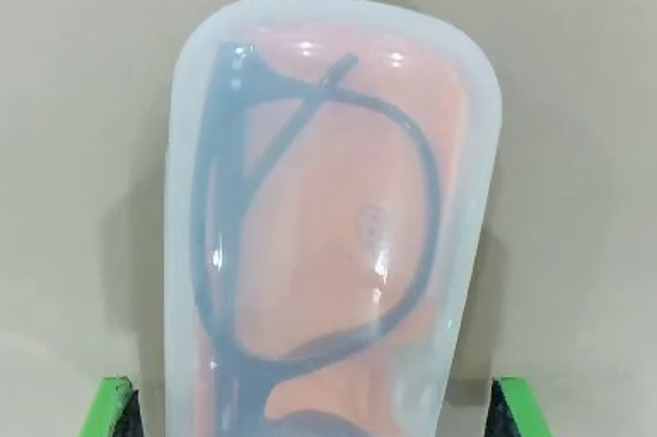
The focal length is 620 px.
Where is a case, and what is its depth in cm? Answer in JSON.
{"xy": [326, 326], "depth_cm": 12.5}
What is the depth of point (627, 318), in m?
0.154
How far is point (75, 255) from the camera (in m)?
0.142
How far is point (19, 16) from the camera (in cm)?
12.2
